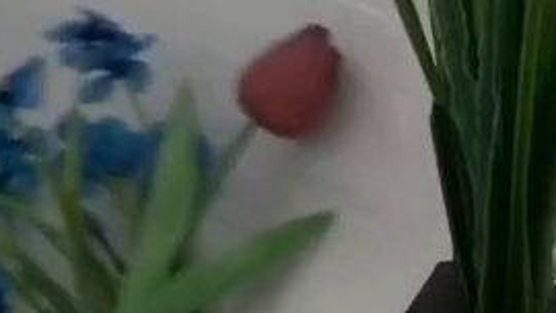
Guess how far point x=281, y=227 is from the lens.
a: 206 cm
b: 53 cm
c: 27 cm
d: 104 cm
c: 27 cm
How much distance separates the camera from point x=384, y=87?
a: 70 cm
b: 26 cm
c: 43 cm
b: 26 cm
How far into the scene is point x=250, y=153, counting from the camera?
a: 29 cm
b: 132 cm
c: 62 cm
a: 29 cm
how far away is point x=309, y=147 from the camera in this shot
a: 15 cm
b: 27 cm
b: 27 cm
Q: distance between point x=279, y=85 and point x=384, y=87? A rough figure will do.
4 cm.
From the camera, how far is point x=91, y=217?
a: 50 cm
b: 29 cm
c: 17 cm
b: 29 cm
